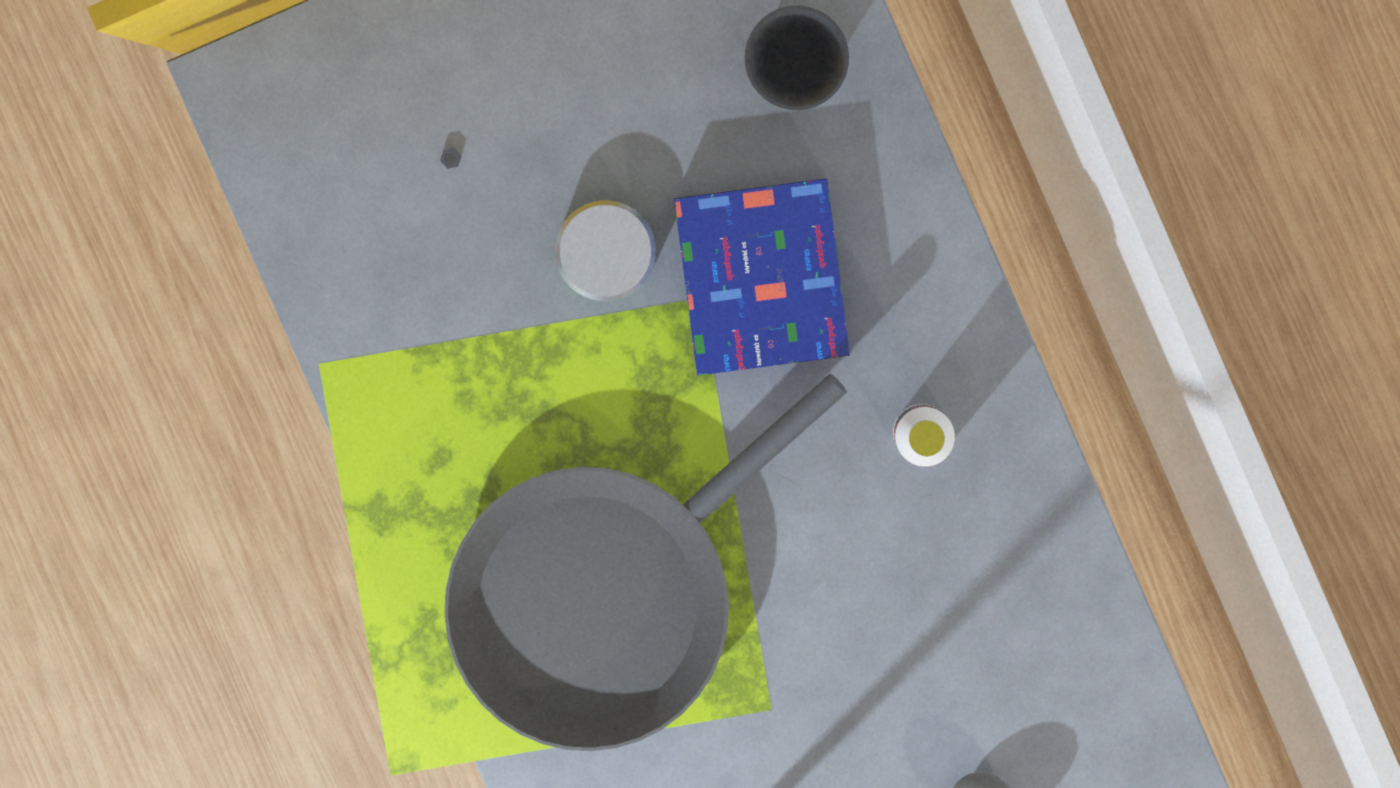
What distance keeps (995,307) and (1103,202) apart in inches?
5.03

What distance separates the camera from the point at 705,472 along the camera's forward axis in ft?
16.125

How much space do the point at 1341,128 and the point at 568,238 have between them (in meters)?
1.157

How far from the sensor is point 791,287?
15.986 feet

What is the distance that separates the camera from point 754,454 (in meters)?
4.856

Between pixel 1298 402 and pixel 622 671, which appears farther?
pixel 1298 402

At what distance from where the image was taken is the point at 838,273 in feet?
15.985

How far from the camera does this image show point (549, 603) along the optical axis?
4915mm

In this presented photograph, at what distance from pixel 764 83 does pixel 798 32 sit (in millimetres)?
70

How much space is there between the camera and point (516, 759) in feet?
16.154

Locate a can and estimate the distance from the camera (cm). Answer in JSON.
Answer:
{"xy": [605, 250], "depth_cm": 487.4}

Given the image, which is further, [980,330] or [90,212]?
[90,212]

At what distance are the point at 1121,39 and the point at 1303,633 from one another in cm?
111.9

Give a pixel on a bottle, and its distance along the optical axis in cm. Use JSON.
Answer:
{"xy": [923, 435], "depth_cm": 479.2}

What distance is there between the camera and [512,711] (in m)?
4.892

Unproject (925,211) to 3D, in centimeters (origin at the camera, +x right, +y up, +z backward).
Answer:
(19.1, 15.5, -490.7)

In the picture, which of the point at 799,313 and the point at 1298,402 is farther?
the point at 1298,402

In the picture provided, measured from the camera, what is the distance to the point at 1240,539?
5.050 meters

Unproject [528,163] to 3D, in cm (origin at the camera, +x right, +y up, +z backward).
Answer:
(-14.5, 19.5, -490.7)
